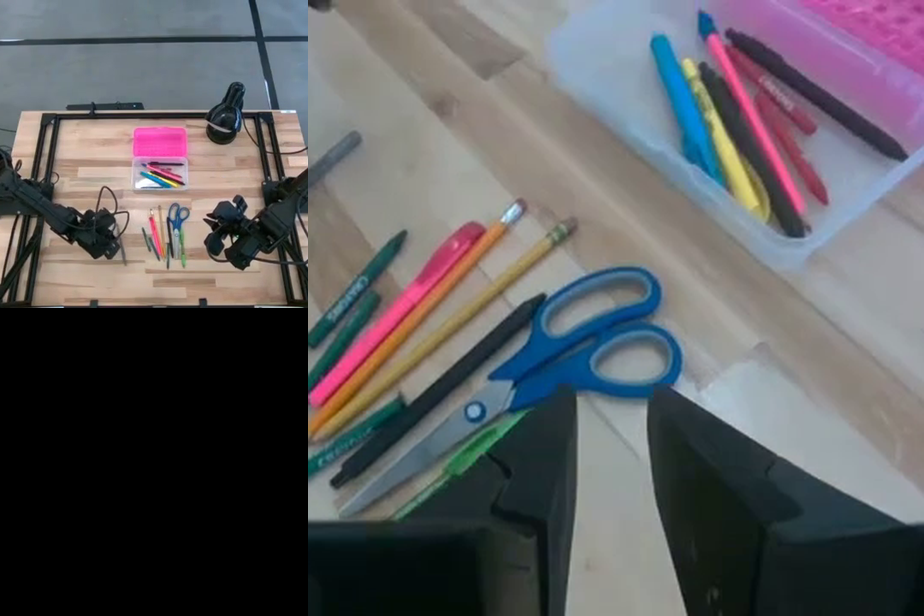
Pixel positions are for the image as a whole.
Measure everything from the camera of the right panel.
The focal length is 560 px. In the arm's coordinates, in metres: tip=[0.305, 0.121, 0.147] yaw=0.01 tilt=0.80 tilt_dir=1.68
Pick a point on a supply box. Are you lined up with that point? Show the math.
Supply box: pixel (764, 103)
Spot straight below the gripper: (619, 499)
Gap right in the picture ≈ 0.100 m
Gap up in the picture ≈ 0.232 m
Picture right, in the arm's axes = (cos(yaw), sin(yaw)) = (cos(0.01), sin(0.01)) = (1.000, 0.010)
Picture up, in the arm's axes = (-sin(yaw), cos(yaw)) = (-0.010, 1.000)
Move = gap right * picture right + gap up * picture up = 0.100 * (1.000, 0.010) + 0.232 * (-0.010, 1.000) = (0.098, 0.233) m
Goal = tip + move = (0.305, 0.121) + (0.098, 0.233) = (0.403, 0.354) m
Length of the move = sqrt(0.098^2 + 0.233^2) = 0.253 m
Lined up (within 0.02 m)? 0.253 >= 0.02, so no
